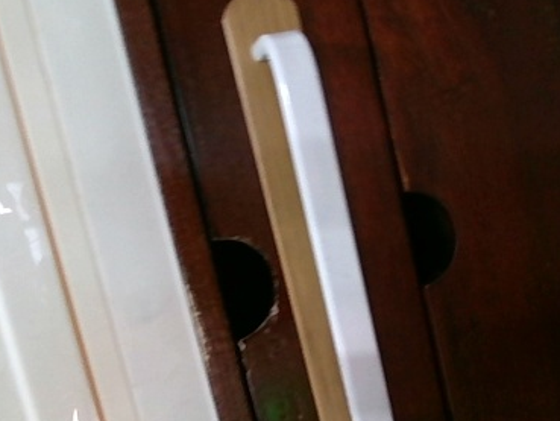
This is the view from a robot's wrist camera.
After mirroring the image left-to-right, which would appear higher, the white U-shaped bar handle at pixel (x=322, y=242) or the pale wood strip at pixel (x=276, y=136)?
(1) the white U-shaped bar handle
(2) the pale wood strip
(2) the pale wood strip
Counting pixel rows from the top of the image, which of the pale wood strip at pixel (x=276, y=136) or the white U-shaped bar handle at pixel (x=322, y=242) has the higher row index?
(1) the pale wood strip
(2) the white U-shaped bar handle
(2) the white U-shaped bar handle
